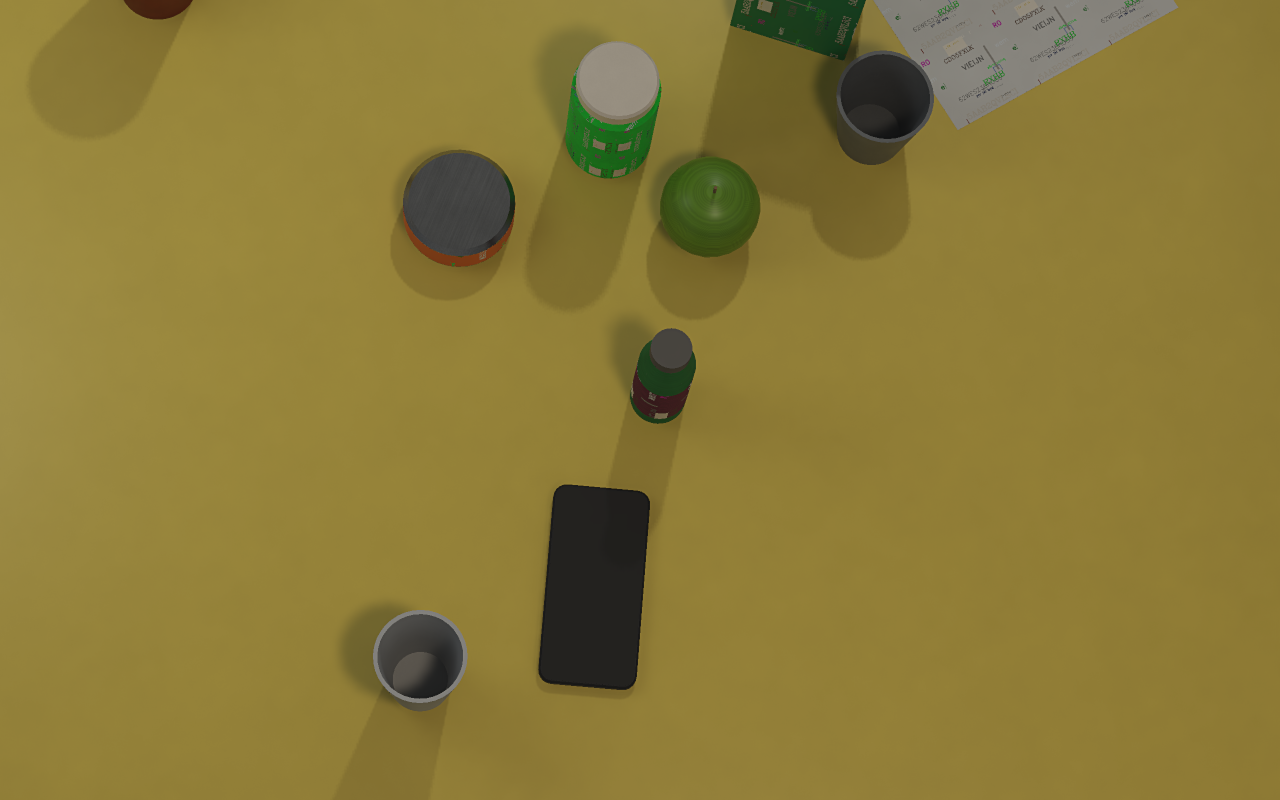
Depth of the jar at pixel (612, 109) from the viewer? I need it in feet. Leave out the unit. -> 7.3
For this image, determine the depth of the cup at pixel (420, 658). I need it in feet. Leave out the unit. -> 7.3
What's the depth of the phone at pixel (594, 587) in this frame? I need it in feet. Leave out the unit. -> 7.4
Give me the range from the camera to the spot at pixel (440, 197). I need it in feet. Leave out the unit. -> 7.5
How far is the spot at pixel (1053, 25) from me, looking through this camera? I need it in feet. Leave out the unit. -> 7.9
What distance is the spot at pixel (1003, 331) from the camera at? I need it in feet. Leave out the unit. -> 7.7
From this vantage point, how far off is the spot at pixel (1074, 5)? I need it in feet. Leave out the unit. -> 7.9
